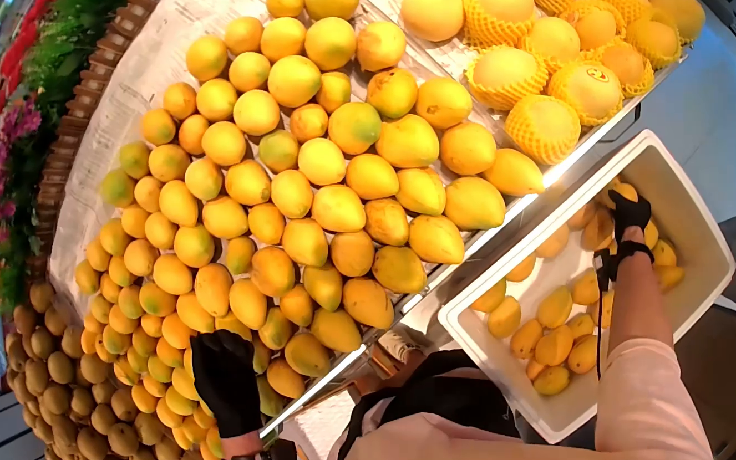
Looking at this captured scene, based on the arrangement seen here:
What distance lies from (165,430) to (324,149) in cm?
76.7

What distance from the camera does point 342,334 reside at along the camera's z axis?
482 mm

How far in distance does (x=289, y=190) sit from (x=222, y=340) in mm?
206

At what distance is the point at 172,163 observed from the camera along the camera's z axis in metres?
0.463

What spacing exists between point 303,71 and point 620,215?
0.588 meters

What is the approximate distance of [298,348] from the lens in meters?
0.503

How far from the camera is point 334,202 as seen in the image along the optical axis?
43.7 cm

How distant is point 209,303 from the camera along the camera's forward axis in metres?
0.491

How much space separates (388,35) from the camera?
371 mm

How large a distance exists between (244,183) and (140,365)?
1.573 ft

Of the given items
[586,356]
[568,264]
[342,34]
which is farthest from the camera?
[568,264]

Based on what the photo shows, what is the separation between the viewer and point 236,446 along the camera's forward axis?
1.134ft

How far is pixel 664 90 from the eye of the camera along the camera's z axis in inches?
39.57

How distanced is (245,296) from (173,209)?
0.185m

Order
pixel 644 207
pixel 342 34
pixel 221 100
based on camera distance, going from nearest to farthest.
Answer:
pixel 342 34 → pixel 221 100 → pixel 644 207

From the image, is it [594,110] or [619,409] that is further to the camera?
[594,110]

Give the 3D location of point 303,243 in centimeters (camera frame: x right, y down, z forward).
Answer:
(-8.7, 1.7, 46.2)

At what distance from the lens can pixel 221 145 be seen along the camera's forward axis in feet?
1.475

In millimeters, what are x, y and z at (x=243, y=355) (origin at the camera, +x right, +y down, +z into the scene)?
(-160, 149, 388)

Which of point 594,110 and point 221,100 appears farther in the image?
point 221,100

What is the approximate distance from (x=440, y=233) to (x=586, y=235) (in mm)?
468

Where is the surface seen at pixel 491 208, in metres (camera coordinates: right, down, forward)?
(0.150, -0.028, 0.402)

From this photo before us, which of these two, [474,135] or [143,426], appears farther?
[143,426]
